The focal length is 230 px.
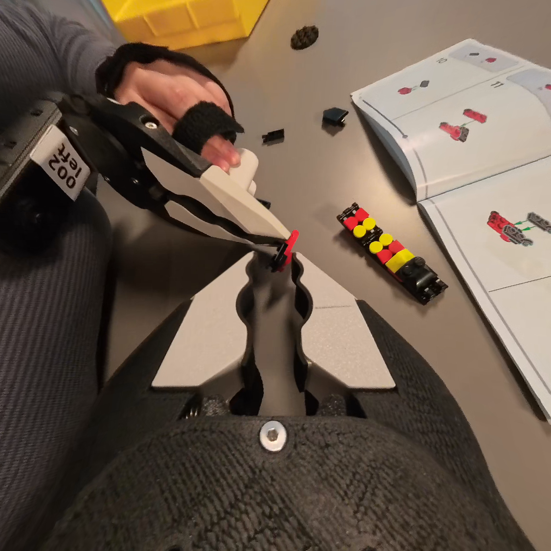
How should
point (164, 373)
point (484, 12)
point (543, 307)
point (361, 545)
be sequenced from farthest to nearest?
point (484, 12) → point (543, 307) → point (164, 373) → point (361, 545)

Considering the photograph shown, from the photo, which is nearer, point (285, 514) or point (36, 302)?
point (285, 514)

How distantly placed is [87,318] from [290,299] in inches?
6.40

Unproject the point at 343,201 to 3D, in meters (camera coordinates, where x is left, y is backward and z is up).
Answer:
(-0.052, -0.179, 0.058)

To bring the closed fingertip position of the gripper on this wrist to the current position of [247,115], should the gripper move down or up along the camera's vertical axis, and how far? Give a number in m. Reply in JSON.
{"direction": "up", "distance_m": 0.159}

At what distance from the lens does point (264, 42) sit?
0.288m

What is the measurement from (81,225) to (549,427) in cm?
31.4

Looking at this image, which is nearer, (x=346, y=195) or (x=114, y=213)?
(x=346, y=195)

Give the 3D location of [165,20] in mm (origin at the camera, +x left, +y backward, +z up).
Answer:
(142, -298, 329)

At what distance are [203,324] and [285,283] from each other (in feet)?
0.307

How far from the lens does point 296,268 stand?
12.5 centimetres

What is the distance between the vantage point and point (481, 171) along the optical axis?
150 mm

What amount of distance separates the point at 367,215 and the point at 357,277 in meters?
0.043

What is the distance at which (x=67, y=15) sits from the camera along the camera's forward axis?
1557 mm

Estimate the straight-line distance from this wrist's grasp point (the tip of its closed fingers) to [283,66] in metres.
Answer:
0.246

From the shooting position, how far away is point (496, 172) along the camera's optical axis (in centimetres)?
15.0

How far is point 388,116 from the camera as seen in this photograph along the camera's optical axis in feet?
0.577

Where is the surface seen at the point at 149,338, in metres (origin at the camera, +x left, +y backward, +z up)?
(0.043, -0.079, -0.021)

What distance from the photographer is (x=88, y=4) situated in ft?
5.281

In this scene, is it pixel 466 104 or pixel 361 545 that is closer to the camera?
pixel 361 545

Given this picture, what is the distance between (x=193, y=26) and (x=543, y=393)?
0.481 m

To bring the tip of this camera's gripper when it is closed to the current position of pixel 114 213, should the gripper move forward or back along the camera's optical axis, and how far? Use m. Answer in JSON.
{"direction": "forward", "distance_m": 0.105}

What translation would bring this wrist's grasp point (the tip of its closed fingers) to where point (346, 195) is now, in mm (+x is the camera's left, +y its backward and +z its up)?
(-56, -27, 49)

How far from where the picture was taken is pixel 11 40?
7.92 inches

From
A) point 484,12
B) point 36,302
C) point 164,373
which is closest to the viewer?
point 164,373

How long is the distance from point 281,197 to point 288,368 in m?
0.136

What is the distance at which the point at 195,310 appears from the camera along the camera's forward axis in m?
0.090
